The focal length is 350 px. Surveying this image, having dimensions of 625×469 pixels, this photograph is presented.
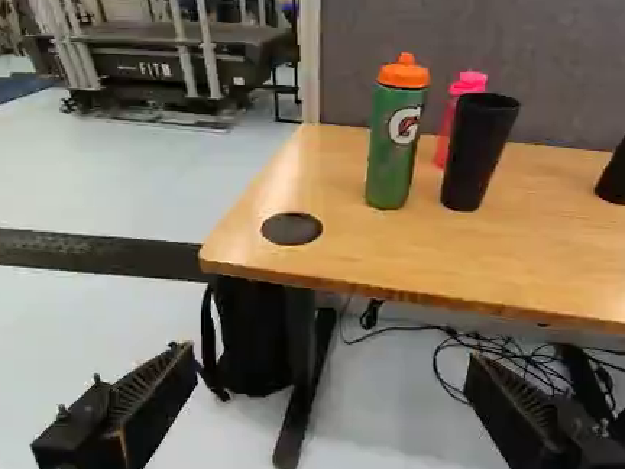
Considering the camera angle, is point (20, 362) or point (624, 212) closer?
point (624, 212)

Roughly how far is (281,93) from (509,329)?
3479 millimetres

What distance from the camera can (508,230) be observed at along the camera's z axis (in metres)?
0.536

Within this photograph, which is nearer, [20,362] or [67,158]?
[20,362]

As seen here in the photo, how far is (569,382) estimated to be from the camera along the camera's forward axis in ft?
3.257

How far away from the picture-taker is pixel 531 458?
11.0 centimetres

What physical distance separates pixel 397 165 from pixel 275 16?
19.674 ft

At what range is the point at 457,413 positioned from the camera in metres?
0.961

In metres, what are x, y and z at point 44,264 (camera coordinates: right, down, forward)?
(-1.207, 0.139, 1.589)

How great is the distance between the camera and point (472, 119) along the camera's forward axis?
1.668ft

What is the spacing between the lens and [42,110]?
11.609 feet

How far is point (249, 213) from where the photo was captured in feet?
1.914

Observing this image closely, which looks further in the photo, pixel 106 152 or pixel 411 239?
pixel 106 152

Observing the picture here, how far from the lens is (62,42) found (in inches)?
107.38

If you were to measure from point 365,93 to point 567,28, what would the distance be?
1.469 ft

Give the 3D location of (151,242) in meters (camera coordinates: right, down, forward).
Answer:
(-0.778, 0.045, 1.709)

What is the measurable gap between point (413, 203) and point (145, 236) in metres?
1.526
